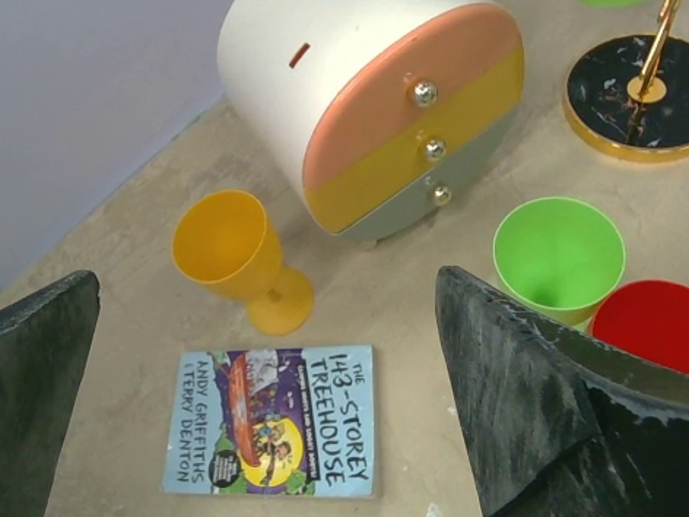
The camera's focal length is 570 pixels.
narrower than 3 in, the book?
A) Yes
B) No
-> B
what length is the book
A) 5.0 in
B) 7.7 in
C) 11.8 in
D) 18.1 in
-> B
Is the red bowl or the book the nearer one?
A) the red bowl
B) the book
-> A
